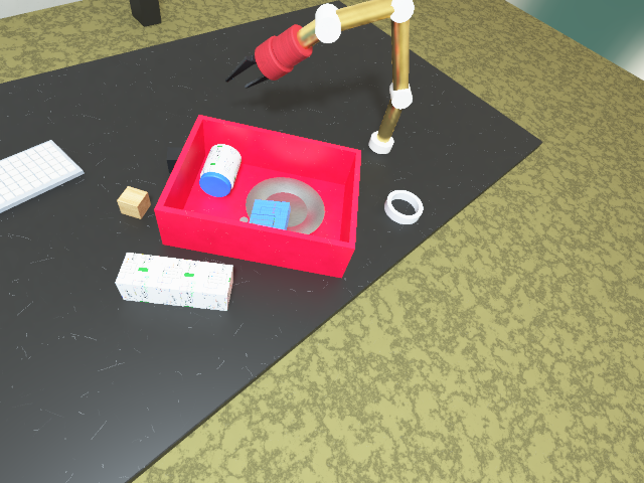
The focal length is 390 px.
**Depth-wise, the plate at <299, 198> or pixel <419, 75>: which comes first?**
The plate at <299, 198>.

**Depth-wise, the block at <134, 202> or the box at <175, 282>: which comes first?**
The box.

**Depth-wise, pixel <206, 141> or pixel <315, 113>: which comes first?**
Pixel <206, 141>.

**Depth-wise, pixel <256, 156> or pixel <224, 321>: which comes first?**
Pixel <224, 321>.

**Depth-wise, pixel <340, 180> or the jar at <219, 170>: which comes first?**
The jar at <219, 170>.

